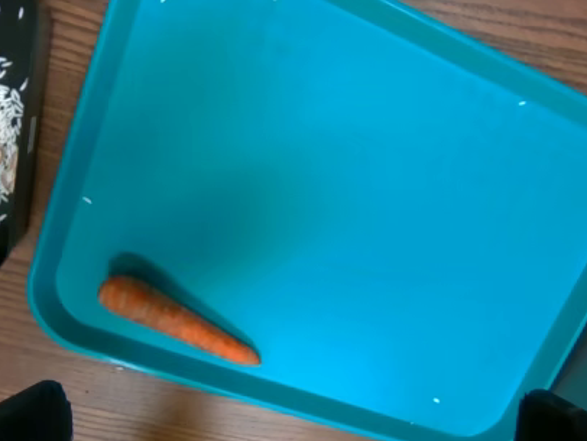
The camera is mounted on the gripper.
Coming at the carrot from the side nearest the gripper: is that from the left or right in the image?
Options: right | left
right
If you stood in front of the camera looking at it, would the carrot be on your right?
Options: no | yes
yes
